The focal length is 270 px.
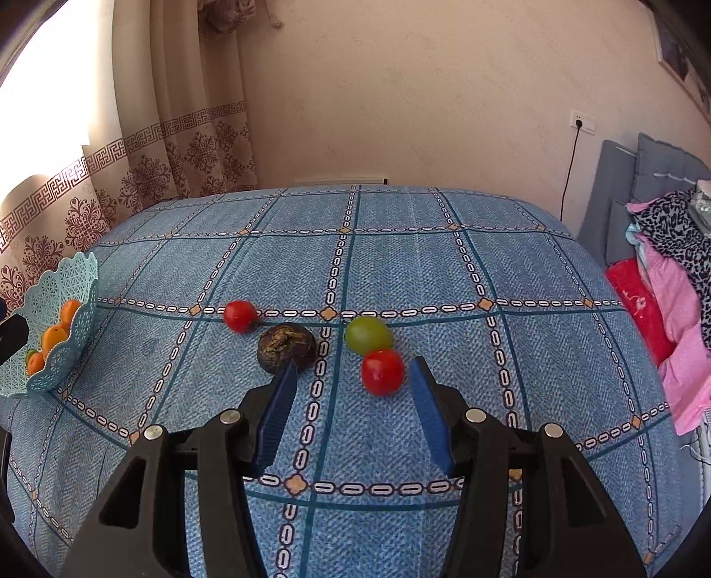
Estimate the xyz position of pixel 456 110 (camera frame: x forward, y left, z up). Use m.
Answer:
(0.876, -0.421, 0.743)

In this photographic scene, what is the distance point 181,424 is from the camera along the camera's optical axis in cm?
14.6

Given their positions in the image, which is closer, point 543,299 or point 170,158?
point 543,299

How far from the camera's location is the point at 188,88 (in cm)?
53.1

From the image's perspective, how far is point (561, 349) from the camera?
168mm

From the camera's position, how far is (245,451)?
2.43 inches

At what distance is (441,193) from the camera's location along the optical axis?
38.8 cm

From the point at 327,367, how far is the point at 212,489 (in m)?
0.14

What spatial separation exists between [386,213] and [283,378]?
291 mm

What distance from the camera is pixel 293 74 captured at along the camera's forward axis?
32.59 inches

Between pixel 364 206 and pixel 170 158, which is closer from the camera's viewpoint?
pixel 364 206

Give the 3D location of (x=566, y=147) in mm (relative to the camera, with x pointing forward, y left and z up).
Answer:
(851, -1001, 686)

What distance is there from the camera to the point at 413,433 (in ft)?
0.47

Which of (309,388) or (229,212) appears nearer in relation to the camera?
(309,388)

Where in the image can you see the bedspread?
[400, 249]

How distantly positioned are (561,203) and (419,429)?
1.47 metres

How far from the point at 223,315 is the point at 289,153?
109.1cm

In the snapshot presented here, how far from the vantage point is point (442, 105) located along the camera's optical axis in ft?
2.86
